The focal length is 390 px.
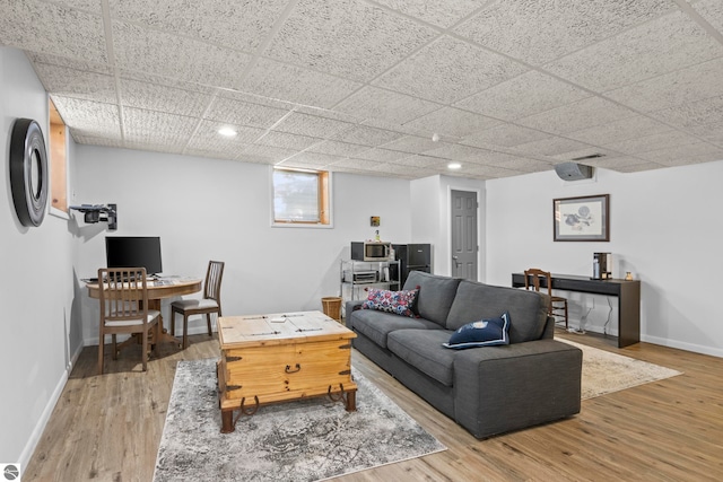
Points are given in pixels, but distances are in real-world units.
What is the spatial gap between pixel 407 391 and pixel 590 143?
302 centimetres

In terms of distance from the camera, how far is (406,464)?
7.18ft

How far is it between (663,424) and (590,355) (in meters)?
1.63

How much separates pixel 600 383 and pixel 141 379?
408 centimetres

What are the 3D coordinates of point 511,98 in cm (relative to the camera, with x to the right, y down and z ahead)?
(107, -102, 279)

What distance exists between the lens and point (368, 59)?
2223 millimetres

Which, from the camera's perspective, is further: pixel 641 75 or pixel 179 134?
pixel 179 134

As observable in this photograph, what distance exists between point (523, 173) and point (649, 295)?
7.76 feet

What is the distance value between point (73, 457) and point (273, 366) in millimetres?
1212

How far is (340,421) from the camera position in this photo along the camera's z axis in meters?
2.70

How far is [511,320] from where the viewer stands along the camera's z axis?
2918 mm

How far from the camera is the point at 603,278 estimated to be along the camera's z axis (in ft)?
16.3

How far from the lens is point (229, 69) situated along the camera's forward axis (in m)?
2.39

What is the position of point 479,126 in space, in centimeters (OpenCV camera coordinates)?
(107, -104, 353)

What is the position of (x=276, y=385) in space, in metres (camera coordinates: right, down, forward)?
(-0.60, 1.01, 2.72)

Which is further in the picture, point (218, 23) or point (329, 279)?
point (329, 279)

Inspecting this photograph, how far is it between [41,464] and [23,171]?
1631 mm

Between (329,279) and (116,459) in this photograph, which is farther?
(329,279)

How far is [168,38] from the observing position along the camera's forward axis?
2.03 meters

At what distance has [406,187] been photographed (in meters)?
6.87

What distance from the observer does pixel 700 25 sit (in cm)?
181

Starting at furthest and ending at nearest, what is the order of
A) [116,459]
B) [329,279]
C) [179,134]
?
[329,279], [179,134], [116,459]

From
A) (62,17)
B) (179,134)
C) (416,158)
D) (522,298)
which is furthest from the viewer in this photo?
(416,158)
